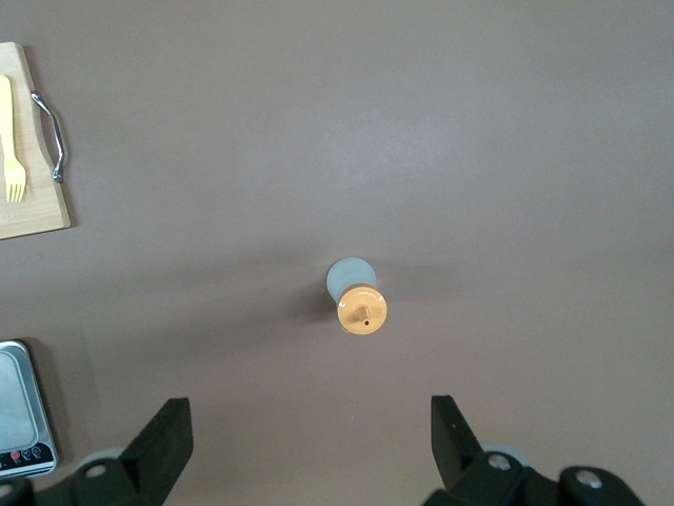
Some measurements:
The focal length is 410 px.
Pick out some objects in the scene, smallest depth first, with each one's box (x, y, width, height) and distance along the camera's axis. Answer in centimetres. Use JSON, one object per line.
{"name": "wooden cutting board", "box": [0, 42, 71, 197], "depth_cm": 54.3}
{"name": "silver kitchen scale", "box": [0, 342, 57, 136], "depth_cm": 56.8}

